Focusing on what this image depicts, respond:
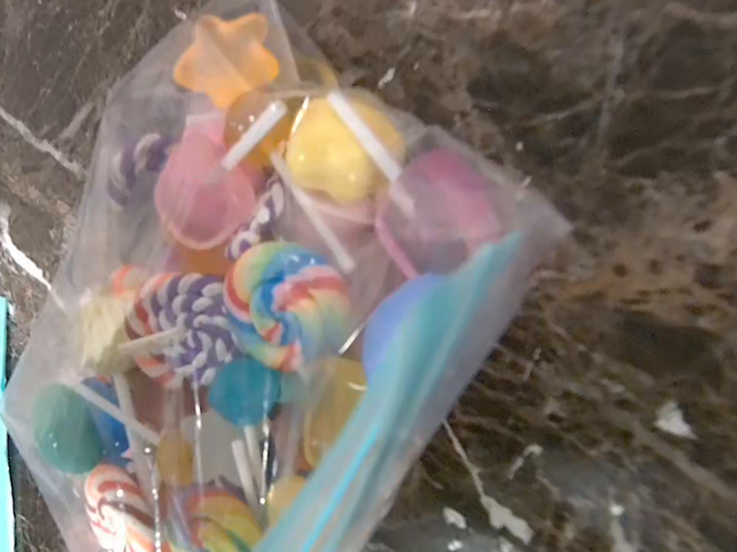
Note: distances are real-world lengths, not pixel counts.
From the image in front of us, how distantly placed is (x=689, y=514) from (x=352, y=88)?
98 mm

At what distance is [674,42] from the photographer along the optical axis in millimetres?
107

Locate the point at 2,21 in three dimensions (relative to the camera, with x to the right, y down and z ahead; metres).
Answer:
(-0.136, -0.088, 0.208)

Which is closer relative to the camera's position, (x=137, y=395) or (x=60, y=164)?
(x=137, y=395)

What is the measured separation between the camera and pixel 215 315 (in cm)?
12.8

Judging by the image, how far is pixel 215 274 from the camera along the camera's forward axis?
0.418 feet

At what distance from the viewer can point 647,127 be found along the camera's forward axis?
109 mm

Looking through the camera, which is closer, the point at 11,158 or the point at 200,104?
the point at 200,104

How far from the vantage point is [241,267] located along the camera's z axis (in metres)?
0.125

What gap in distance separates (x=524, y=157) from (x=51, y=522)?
0.666ft

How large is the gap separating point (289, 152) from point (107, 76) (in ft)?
0.302

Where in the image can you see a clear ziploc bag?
[286, 318]

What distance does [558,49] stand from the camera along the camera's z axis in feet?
0.378

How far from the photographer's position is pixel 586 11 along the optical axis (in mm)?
113

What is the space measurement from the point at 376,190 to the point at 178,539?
9.0 centimetres

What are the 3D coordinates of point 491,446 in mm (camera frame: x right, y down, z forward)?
(23, 32, 122)

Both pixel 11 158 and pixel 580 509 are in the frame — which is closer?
pixel 580 509

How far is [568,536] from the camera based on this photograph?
115 millimetres
